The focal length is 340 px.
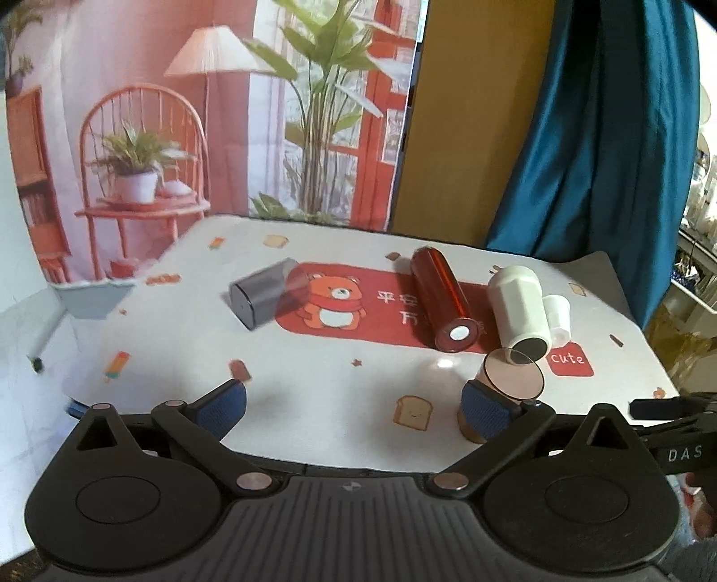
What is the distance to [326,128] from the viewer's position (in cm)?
74.8

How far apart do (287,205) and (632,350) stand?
895 mm

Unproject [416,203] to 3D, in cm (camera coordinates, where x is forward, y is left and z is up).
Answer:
(83.7, -16.4, 26.1)

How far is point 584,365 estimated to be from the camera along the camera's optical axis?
442 mm

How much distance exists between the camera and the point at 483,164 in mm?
670

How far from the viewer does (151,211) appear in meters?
0.796

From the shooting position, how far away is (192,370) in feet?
1.182

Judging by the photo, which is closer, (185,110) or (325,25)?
(325,25)

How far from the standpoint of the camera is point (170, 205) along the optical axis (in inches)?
31.46

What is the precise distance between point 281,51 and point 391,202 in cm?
50.1

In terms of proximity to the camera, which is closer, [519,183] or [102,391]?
[102,391]

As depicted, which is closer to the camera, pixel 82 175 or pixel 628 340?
pixel 628 340

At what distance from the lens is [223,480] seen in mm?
58

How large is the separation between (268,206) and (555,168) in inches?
28.09

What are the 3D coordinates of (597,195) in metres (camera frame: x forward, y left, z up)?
(0.529, -0.502, 0.223)

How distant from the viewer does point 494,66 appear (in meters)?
0.537

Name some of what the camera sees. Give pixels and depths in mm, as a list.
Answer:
- grey cup (267, 293): 411 mm
- small white cup (558, 318): 448 mm
- printed backdrop (179, 112): 652 mm
- large white cup (520, 311): 419 mm
- teal curtain (605, 134): 441 mm
- red cup (444, 302): 445 mm

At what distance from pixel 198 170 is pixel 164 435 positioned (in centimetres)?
86.4
